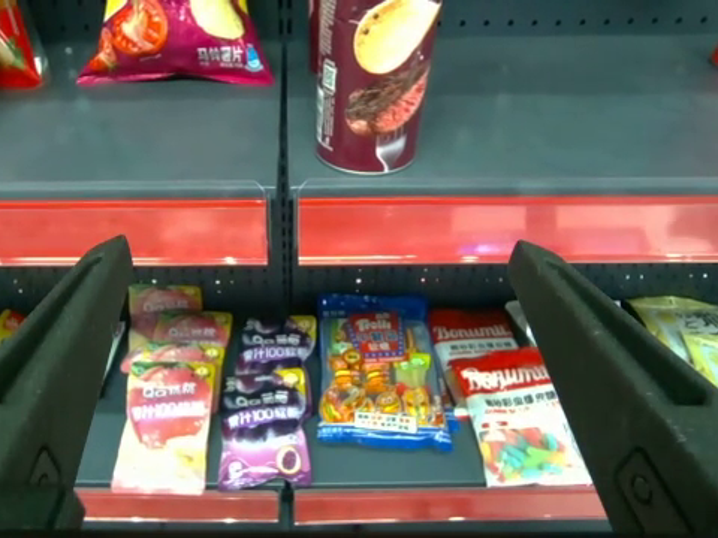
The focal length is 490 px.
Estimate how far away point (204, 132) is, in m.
0.344
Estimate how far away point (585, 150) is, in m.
0.318
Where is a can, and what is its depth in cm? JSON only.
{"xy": [379, 32], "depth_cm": 24.5}
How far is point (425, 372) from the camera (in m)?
0.631
